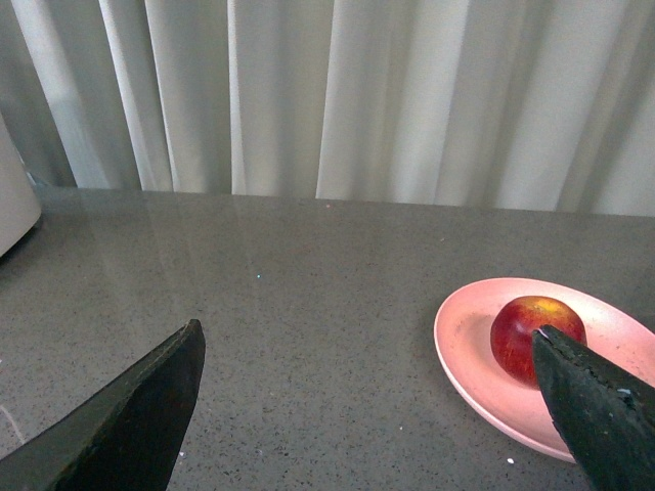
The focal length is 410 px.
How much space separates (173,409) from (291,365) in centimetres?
32.9

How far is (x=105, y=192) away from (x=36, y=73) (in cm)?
22.1

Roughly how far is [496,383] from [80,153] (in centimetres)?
76.0

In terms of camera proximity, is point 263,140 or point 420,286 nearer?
point 420,286

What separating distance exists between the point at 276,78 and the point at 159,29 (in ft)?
0.582

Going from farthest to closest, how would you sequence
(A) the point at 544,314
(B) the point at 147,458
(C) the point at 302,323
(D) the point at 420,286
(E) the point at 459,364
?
(D) the point at 420,286 → (C) the point at 302,323 → (E) the point at 459,364 → (A) the point at 544,314 → (B) the point at 147,458

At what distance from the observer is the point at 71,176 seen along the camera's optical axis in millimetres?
788

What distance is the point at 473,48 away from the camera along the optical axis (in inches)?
22.65

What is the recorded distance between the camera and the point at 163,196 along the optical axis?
75.4 centimetres

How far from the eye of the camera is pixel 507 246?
60.2cm

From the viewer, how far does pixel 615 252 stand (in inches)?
23.20

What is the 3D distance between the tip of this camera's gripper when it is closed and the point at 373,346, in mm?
335

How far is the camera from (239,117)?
649 millimetres

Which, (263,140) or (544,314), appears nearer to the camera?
(544,314)

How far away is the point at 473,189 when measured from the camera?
2.345ft

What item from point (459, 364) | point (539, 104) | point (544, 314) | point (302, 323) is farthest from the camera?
point (539, 104)

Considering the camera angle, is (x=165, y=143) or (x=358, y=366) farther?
(x=165, y=143)

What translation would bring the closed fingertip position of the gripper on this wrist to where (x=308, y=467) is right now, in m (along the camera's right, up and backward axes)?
(-0.023, -0.146, -0.213)

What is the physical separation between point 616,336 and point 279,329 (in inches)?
14.04

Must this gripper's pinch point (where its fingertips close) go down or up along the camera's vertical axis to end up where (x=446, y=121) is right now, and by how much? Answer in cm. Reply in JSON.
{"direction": "up", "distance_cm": 22.3}

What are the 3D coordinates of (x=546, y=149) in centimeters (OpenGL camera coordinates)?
(35.2, 16.3, -65.1)

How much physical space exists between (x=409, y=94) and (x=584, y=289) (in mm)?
375

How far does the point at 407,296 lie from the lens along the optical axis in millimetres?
500

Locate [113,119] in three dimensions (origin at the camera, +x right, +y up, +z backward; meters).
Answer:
(-0.376, 0.233, -0.712)

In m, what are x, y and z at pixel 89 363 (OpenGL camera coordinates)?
(-0.238, -0.112, -0.406)

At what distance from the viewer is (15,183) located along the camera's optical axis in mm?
582

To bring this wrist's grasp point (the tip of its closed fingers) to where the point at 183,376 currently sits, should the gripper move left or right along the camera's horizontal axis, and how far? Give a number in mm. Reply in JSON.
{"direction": "left", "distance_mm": 40}
